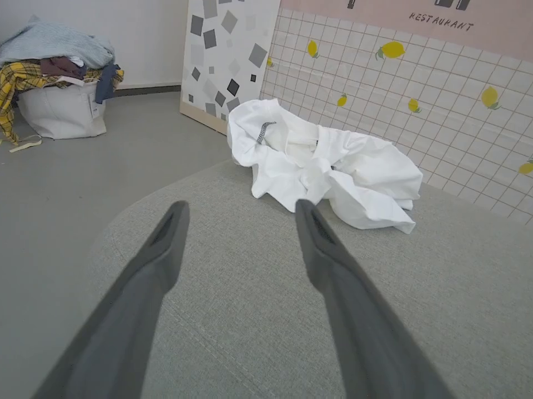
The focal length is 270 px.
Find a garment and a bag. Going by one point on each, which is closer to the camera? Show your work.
Garment: pixel (46, 39), depth ≈ 99.8 cm
Bag: pixel (61, 111), depth ≈ 111.8 cm
Depths: 99.8 < 111.8
Answer: garment
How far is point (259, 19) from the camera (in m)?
1.133
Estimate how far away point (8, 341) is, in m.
0.543
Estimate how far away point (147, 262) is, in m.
0.080
